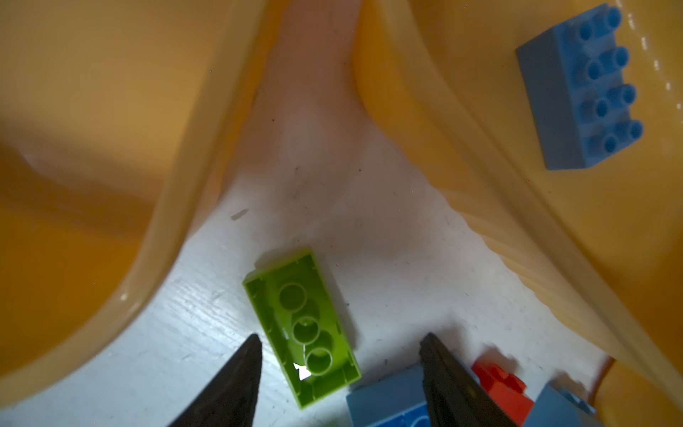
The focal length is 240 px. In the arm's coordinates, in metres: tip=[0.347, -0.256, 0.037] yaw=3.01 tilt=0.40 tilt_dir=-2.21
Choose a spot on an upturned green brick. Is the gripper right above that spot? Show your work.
Upturned green brick: pixel (302, 329)
Where the gripper would land: (329, 317)
Offset right in the image ≈ -0.012 m
Offset up in the image ≈ -0.005 m
Image right, in the arm's axes = (cos(yaw), sin(yaw)) = (cos(3.01), sin(3.01)) = (-0.991, 0.131)
Image up, in the arm's axes = (-sin(yaw), cos(yaw)) = (-0.131, -0.991)
Move = offset right * image right + offset up * image up = -0.012 * (-0.991, 0.131) + (-0.005) * (-0.131, -0.991) = (0.013, 0.003) m
Goal = tip + move = (0.347, -0.256) + (0.013, 0.003) = (0.360, -0.253) m
Distance to move = sqrt(0.013^2 + 0.003^2) = 0.013 m
Lined up (within 0.02 m)? 0.013 < 0.02, so yes
